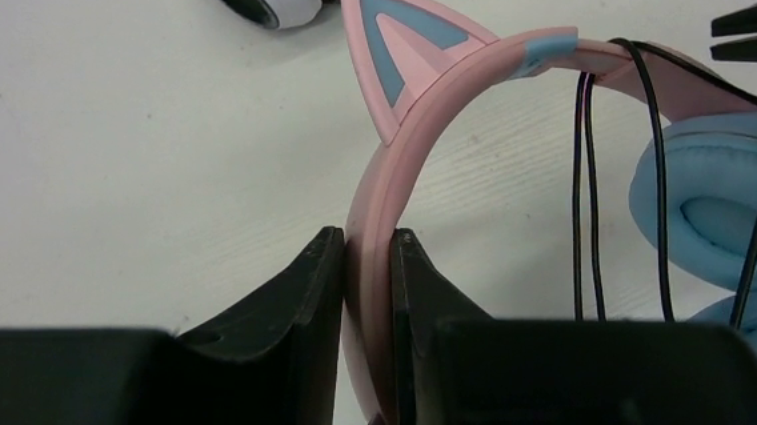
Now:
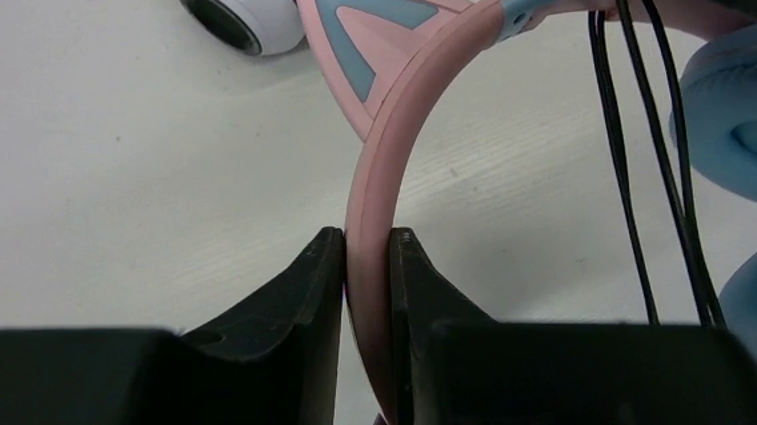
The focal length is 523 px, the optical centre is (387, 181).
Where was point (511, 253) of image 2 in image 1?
[534, 219]
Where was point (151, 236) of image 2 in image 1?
[182, 208]
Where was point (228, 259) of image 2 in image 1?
[255, 229]
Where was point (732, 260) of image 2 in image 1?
out of view
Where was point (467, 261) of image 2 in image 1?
[489, 228]
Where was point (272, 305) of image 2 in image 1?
on the gripper
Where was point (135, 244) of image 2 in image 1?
[167, 216]
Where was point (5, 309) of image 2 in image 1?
[54, 279]
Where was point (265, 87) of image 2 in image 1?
[286, 60]
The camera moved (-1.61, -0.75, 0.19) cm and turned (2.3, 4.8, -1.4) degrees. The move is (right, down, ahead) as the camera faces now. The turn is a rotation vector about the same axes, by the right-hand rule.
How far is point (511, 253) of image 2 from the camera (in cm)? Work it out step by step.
Match in image 1: (534, 219)
Lens distortion: small
Without the rotation = (534, 219) rotated by (-2.3, -4.8, 1.4) degrees = (487, 242)
Shift in x = 487 - 511 = -24 px
Pixels from centre = 487 - 387 = 100 px
Depth = (focal length × move right - pixels from centre × move ahead) / shift = (523 × (-1.61) - 100 × 0.19) / (-24) = (-842.03 - 19) / (-24) = -861.03 / (-24) = 35.9 cm
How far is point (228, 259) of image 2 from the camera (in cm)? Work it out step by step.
Match in image 1: (255, 229)
Lens distortion: small
Without the rotation = (255, 229) rotated by (-2.3, -4.8, 1.4) degrees = (205, 248)
Shift in x = 205 - 228 = -23 px
Pixels from centre = 205 - 387 = -182 px
Depth = (focal length × move right - pixels from centre × move ahead) / shift = (523 × (-1.61) - (-182) × 0.19) / (-23) = (-842.03 - (-34.58)) / (-23) = -807.45 / (-23) = 35.1 cm
